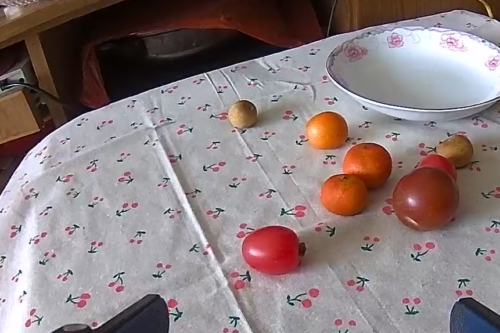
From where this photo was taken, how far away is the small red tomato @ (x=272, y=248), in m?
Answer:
0.23
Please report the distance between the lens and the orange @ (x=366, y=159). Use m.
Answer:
0.28
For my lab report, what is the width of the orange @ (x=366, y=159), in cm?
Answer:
3
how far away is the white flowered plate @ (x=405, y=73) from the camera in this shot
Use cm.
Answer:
40
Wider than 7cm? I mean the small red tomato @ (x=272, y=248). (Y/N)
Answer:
N
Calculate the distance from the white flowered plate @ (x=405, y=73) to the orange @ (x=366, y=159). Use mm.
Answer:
165
